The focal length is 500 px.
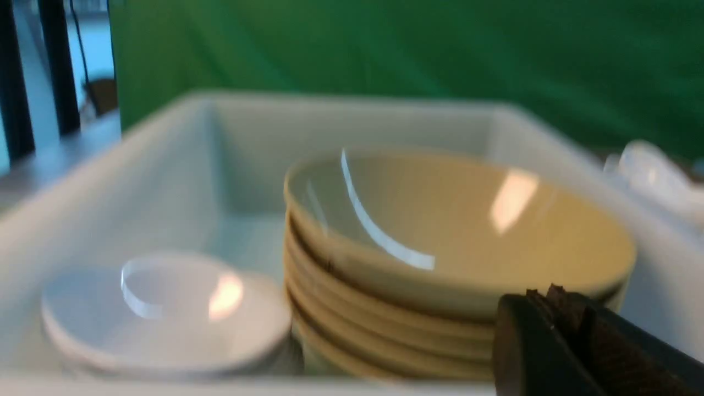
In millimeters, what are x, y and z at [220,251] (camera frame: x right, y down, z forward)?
(-152, 53, 566)

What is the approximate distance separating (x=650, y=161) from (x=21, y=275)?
0.543 m

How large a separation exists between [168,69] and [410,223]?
43.8 cm

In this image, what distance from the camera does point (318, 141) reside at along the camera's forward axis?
60.8 centimetres

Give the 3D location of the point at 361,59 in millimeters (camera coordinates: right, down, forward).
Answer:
(10, -193, 660)

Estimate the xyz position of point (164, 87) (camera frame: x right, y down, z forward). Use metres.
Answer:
(-0.259, -0.160, 0.681)

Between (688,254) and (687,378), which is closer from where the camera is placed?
(687,378)

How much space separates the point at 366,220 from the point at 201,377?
19.7cm

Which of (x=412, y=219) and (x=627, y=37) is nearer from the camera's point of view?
(x=412, y=219)

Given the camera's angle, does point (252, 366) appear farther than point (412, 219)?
No

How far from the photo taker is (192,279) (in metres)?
0.345

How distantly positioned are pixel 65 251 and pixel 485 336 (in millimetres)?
247

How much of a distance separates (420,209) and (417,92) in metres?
0.296

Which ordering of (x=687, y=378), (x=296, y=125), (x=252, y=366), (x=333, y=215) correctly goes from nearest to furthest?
(x=687, y=378), (x=252, y=366), (x=333, y=215), (x=296, y=125)

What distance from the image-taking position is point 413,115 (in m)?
0.592

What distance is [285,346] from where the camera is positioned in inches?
11.51

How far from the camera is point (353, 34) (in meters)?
0.650

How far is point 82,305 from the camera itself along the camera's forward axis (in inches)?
11.18

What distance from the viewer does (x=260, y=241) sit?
1.957ft

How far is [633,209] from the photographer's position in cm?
32.5

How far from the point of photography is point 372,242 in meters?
0.398

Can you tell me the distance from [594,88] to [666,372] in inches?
26.02

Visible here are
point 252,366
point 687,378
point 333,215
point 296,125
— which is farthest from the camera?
point 296,125
